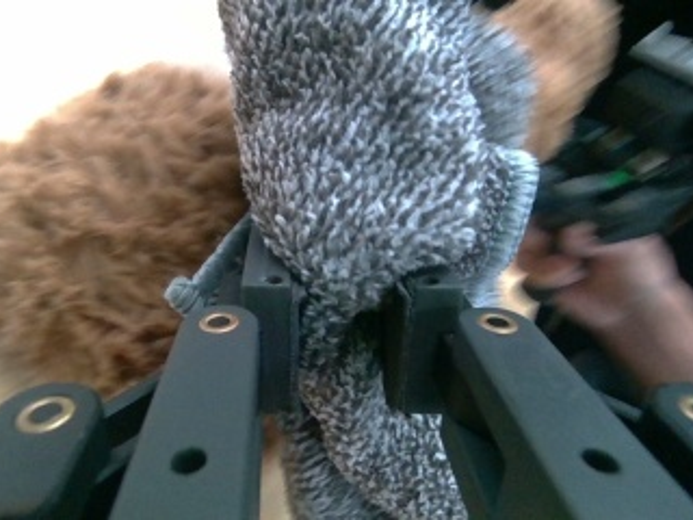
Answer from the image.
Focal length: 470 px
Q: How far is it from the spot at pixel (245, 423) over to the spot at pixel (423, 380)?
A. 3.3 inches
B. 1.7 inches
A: B. 1.7 inches
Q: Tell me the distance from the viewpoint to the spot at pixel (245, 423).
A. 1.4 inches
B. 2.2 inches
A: B. 2.2 inches
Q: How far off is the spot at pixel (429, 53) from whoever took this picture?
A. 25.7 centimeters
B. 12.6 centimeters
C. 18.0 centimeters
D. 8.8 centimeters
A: D. 8.8 centimeters
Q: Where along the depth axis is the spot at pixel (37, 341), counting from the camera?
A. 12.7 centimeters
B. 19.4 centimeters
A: A. 12.7 centimeters
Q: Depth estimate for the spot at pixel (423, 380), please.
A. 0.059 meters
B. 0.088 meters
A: B. 0.088 meters
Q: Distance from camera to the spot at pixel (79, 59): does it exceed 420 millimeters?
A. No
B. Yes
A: A. No
